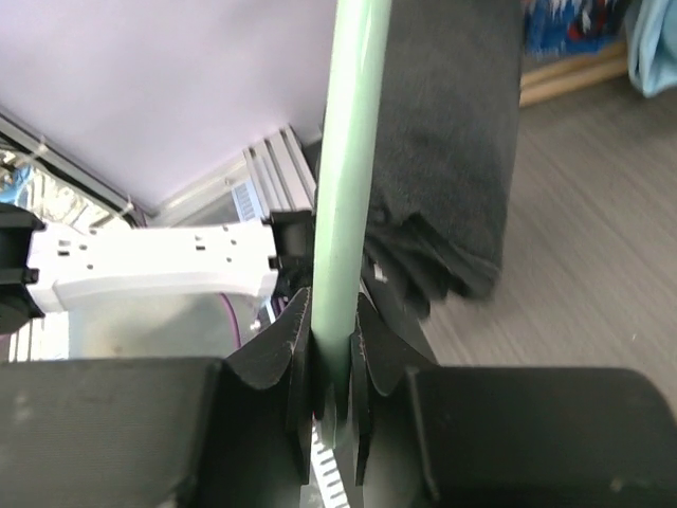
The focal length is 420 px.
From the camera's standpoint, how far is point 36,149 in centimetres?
52.9

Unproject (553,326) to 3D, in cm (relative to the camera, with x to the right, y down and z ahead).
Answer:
(21.4, 7.3, 41.3)

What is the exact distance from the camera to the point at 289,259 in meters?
0.381

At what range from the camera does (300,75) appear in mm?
618

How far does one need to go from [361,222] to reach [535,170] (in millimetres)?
463

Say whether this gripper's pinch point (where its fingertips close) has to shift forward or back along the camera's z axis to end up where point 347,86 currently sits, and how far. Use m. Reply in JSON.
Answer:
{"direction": "back", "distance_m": 0.063}

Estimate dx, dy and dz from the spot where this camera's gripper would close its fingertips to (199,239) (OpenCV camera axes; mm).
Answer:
(-123, -30, 219)

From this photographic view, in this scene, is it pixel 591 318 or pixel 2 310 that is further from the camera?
pixel 591 318

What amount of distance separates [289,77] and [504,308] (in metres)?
0.443

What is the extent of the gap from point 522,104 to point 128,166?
0.570 meters

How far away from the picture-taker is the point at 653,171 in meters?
0.441

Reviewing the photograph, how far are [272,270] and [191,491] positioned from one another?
34.7 centimetres

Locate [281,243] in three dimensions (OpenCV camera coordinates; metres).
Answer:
(-0.055, -0.009, 0.394)

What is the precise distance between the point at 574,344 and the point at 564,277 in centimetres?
7.0

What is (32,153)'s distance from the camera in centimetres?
52.8

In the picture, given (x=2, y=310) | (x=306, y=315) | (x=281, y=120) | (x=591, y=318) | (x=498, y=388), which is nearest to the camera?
(x=498, y=388)

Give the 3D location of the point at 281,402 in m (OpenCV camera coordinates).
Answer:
(-0.009, 0.023, 0.064)

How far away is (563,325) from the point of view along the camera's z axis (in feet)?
1.344

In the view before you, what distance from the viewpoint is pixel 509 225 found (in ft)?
1.555

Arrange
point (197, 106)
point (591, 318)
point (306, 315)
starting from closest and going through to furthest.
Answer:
point (306, 315)
point (591, 318)
point (197, 106)

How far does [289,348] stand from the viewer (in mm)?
91

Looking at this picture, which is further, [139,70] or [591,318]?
[139,70]

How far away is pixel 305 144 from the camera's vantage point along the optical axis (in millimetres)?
711

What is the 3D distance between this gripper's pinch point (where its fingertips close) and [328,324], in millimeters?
47

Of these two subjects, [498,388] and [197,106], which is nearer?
[498,388]

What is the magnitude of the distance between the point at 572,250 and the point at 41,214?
848 millimetres

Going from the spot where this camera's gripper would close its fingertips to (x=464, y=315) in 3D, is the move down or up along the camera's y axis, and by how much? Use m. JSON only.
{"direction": "down", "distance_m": 0.050}
